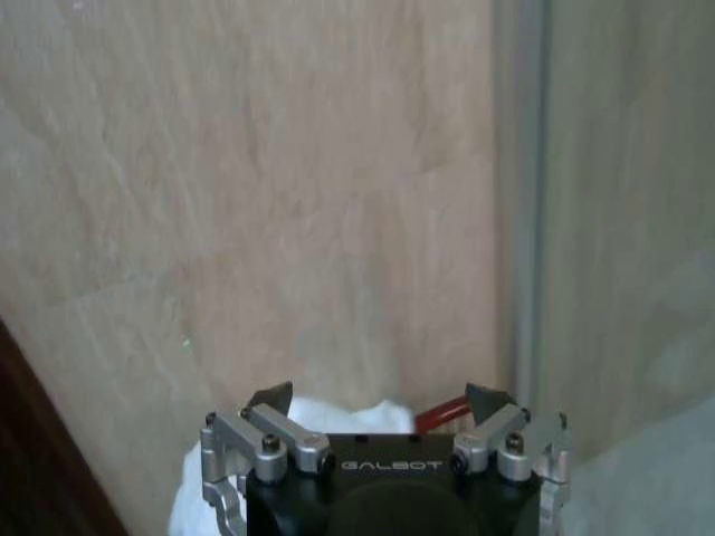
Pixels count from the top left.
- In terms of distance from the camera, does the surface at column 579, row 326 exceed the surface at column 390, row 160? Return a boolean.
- True
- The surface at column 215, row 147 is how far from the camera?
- 0.343 m.
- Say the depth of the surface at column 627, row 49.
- 0.409 m.
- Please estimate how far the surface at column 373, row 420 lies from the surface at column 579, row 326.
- 0.311 m.
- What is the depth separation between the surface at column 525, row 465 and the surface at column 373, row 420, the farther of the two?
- 0.325 m.
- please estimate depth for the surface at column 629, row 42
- 0.408 m.
